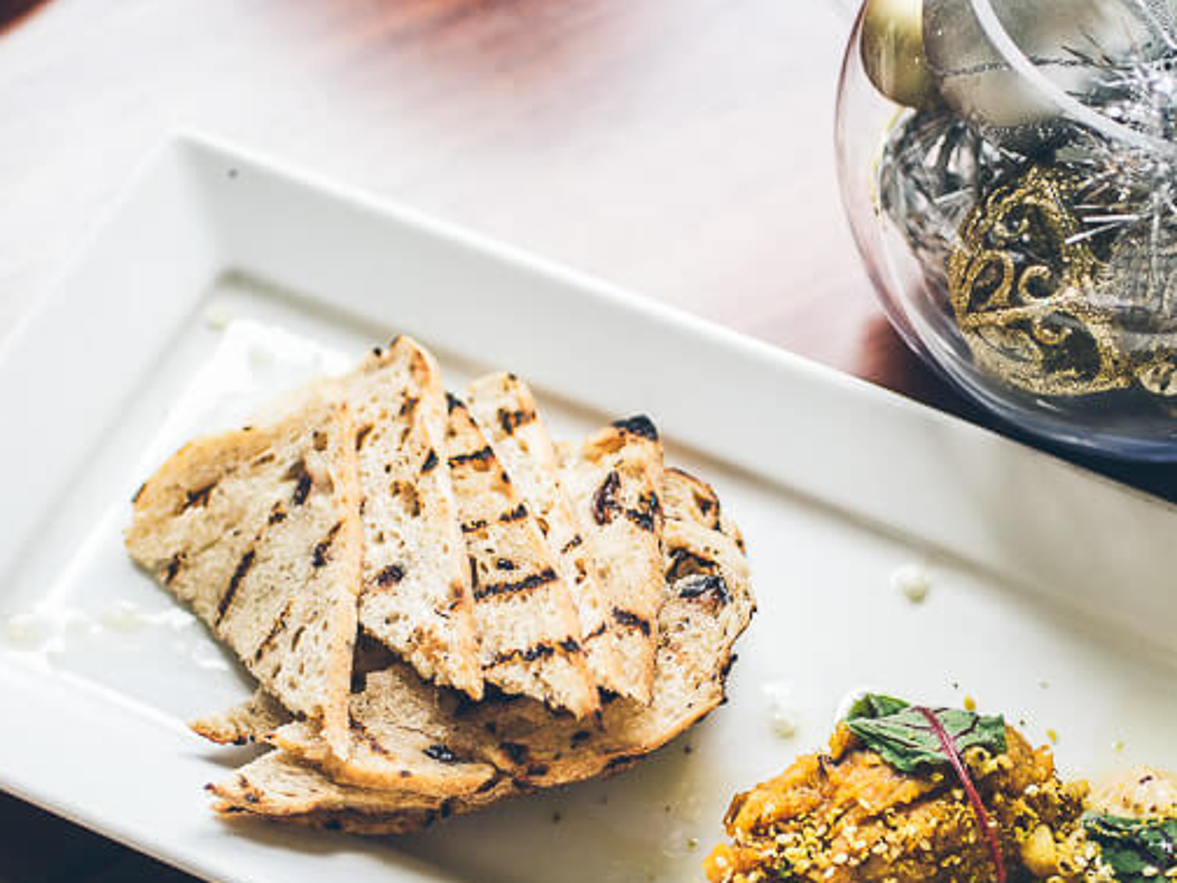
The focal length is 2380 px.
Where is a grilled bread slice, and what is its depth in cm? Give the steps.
Position in the image: (526, 734)
Edge pixels: (230, 811), (750, 601)
Size in pixels = √((750 - 230)² + (811 - 601)²) = 561 px
Physical size ≈ 12.3 cm
Depth = focal length · physical size / size in pixels = 2380 · 12.3 / 561 = 52.2 cm
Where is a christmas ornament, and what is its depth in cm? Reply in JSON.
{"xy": [1052, 1], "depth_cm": 48.4}
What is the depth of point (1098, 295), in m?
0.50
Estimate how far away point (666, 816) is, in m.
0.54
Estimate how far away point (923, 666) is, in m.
0.56
